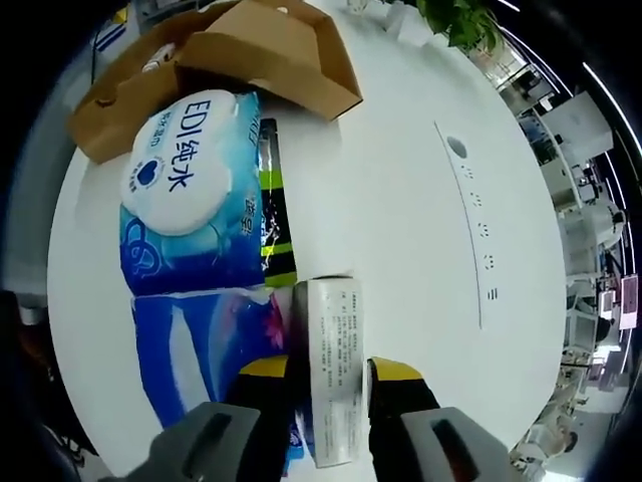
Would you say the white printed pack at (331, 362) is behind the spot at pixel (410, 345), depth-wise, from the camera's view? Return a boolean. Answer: false
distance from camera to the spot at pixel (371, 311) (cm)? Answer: approx. 16.9 centimetres
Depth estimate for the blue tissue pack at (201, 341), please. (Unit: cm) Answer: approx. 8.2 centimetres
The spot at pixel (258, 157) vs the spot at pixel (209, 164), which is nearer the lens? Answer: the spot at pixel (209, 164)
